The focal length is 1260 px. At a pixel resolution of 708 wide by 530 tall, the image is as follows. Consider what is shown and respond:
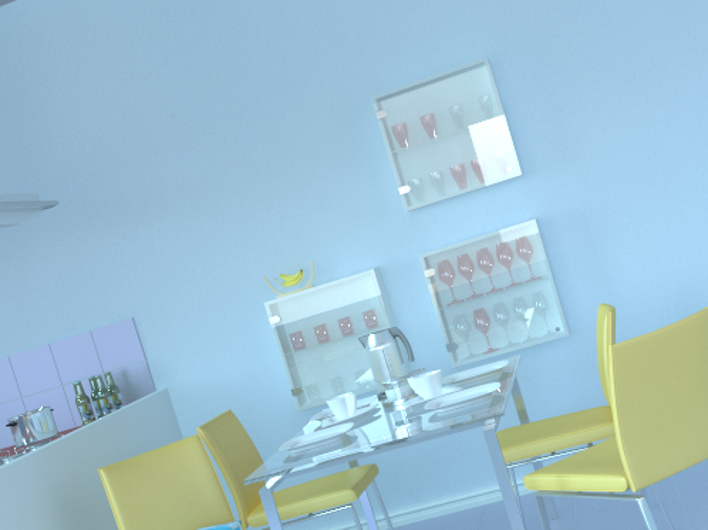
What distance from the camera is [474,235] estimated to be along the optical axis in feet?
16.2

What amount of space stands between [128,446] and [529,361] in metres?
1.58

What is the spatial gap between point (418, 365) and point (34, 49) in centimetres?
203

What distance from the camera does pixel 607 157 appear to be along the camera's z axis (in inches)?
190

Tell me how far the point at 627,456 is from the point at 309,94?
2.37m

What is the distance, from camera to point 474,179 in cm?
476

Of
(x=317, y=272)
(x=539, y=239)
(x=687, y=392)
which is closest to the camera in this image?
(x=687, y=392)

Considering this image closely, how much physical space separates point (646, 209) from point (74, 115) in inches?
90.4

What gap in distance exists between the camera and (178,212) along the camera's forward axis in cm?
512

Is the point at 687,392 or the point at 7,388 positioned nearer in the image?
the point at 687,392

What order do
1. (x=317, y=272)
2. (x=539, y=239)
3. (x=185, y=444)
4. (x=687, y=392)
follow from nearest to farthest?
(x=687, y=392)
(x=185, y=444)
(x=539, y=239)
(x=317, y=272)

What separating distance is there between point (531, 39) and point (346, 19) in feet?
2.32

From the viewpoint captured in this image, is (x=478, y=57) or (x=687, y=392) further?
(x=478, y=57)

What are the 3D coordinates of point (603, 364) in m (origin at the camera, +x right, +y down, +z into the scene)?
(0.80, 0.32, 4.10)

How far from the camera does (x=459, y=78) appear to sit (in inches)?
187

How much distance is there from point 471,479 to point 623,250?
1062 millimetres

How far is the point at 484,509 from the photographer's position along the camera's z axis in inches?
193

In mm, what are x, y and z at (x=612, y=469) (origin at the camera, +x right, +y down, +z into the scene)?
(653, 520, 3215)

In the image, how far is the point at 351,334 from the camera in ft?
16.0

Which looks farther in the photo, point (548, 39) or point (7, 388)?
point (7, 388)

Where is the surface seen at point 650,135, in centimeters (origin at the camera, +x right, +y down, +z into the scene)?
(109, -47, 481)

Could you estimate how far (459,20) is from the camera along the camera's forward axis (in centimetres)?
490

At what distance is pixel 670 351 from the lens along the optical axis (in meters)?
3.15
